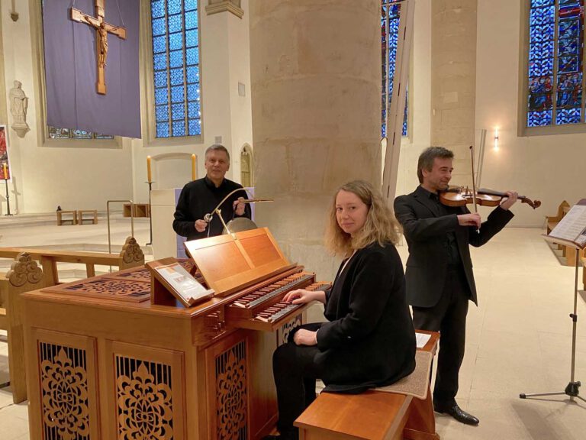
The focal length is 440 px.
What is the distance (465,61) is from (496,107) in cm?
232

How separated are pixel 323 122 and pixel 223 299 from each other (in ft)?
5.49

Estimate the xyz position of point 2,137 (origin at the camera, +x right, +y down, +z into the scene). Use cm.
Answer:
(-913, -260, 1392)

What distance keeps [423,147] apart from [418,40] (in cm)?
295

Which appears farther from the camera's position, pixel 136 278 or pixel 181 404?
pixel 136 278

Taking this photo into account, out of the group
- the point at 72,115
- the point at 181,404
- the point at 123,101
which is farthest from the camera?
the point at 123,101

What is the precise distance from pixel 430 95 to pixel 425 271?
10843mm

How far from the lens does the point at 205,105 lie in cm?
1413

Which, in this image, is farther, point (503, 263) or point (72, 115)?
point (503, 263)

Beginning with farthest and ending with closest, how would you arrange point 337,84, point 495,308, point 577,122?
point 577,122
point 495,308
point 337,84

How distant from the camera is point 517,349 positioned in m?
3.79

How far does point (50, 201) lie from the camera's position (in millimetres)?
15203

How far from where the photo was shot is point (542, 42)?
40.3ft

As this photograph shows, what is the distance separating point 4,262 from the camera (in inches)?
306

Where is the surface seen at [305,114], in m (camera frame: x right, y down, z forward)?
(0.09, -0.77, 3.21)

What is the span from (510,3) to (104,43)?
1075cm

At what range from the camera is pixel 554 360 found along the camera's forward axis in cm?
354

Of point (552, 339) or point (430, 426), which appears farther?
point (552, 339)

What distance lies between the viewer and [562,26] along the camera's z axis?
12.2m

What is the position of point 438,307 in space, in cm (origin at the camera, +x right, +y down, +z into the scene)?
(86, 51, 261)

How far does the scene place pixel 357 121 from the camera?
129 inches

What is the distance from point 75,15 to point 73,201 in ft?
36.8

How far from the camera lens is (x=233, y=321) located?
2033 mm
